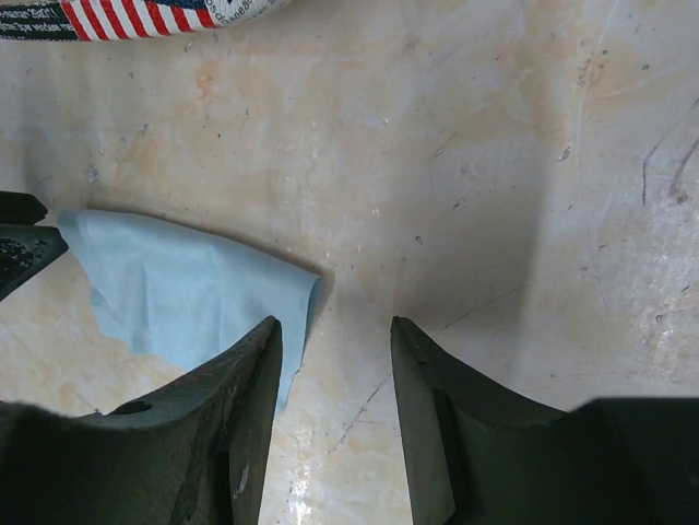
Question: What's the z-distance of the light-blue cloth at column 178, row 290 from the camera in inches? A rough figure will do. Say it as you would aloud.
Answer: eight inches

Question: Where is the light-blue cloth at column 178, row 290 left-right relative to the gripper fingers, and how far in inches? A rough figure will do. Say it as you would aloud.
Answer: left by three inches

